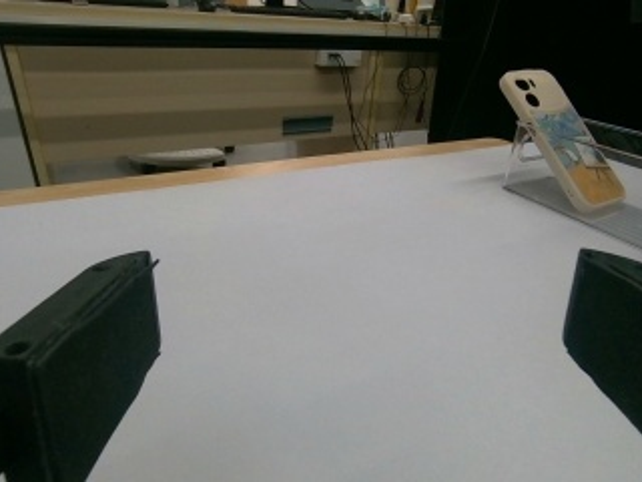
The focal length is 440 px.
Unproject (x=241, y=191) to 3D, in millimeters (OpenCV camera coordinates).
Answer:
(-78, -49, 429)

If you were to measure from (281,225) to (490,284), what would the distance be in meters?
0.169

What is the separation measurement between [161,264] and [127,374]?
9.37 inches

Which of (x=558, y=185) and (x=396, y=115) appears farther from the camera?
(x=396, y=115)

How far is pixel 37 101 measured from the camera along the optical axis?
47.55 inches

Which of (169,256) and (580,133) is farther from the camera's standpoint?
(580,133)

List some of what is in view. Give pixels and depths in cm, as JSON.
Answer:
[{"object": "phone case", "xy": [562, 137], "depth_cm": 44.6}]

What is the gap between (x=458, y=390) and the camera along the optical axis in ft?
0.716

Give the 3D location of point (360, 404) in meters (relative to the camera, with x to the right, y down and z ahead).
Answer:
(0.018, 0.078, 0.207)

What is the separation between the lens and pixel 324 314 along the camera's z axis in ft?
0.875

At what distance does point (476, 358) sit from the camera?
0.240 metres

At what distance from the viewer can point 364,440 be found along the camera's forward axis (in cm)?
18.9

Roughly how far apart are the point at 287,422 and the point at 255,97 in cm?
144.8

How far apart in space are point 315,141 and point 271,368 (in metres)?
1.720

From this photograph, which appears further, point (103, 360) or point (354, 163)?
point (354, 163)

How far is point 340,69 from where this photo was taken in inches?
62.84

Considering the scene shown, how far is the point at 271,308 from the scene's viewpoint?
0.267 m

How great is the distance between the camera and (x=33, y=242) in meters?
0.317
